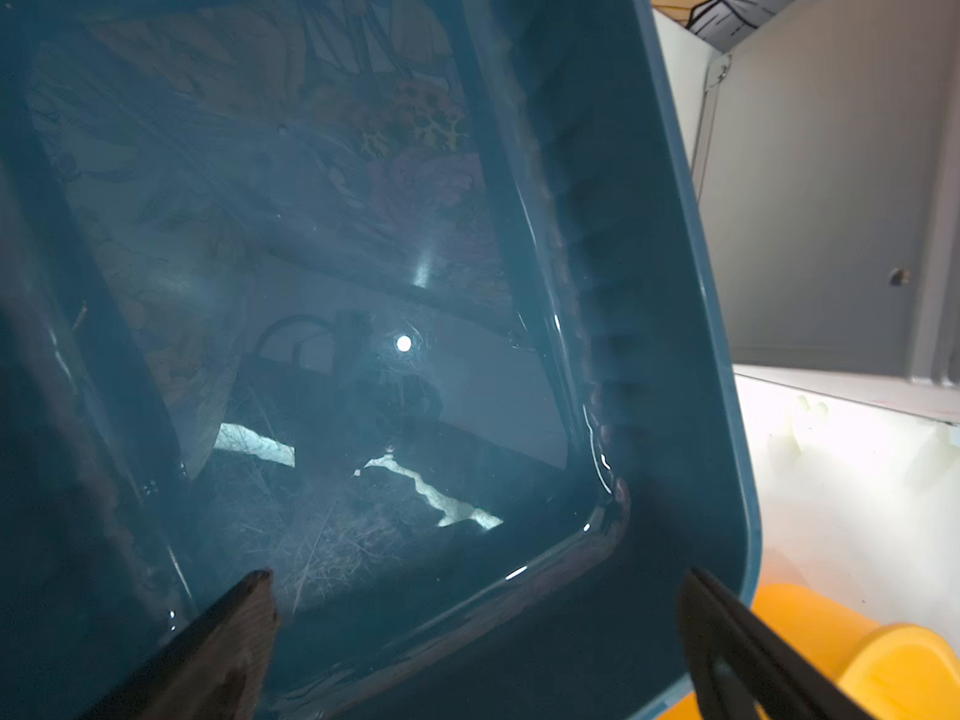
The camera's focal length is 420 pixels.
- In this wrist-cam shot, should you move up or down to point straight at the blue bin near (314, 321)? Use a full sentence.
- To aim directly at the blue bin, the end effector must shift, in its own camera frame, up.
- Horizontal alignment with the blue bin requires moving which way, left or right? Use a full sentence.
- Relative to my fingers, the blue bin is on my left.
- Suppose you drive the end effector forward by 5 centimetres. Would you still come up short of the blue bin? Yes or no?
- Yes
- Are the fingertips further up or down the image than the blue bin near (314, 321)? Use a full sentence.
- The fingertips are further down in the image.
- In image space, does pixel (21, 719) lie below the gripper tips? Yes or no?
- Yes.
